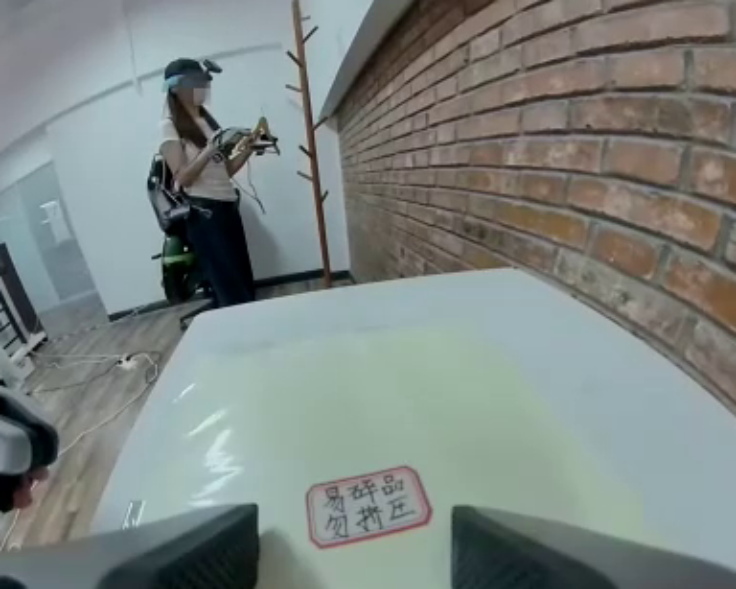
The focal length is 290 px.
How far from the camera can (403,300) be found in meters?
0.43

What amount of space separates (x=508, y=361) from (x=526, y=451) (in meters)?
0.12

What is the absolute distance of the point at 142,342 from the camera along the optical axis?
6.373 ft

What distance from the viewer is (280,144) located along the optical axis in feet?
7.99

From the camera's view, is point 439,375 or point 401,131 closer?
point 439,375

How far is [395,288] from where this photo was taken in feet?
1.56

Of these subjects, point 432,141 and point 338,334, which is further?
point 432,141

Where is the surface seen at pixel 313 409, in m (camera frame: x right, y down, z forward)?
(-0.046, 0.096, 0.226)

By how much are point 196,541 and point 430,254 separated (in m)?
0.99

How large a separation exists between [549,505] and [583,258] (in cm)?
39.1

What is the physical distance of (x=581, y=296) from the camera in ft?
1.33

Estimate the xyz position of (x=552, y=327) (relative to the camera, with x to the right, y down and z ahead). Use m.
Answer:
(0.238, 0.033, 0.340)

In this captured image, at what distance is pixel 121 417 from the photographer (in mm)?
1153

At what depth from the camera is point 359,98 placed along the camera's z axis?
154.0cm

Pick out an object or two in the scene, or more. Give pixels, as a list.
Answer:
- red-bordered label [370, 505]

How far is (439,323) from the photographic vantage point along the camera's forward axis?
14.12 inches

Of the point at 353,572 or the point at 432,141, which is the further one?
the point at 432,141

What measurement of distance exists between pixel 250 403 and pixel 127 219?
9.994ft
